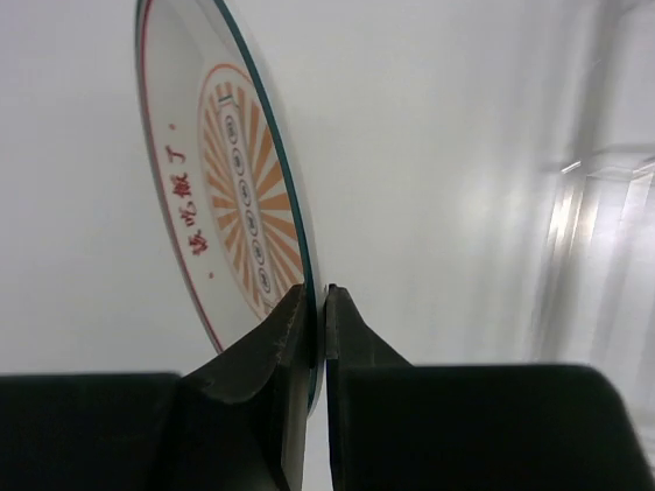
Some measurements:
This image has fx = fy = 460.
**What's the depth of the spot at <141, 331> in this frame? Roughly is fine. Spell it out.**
Thirty-seven centimetres.

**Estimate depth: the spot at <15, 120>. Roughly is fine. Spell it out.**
Thirty-six centimetres.

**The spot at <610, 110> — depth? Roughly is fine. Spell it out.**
Twenty-eight centimetres.

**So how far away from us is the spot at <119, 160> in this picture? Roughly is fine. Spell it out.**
Thirty-five centimetres.

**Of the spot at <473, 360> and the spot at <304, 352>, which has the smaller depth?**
The spot at <304, 352>.

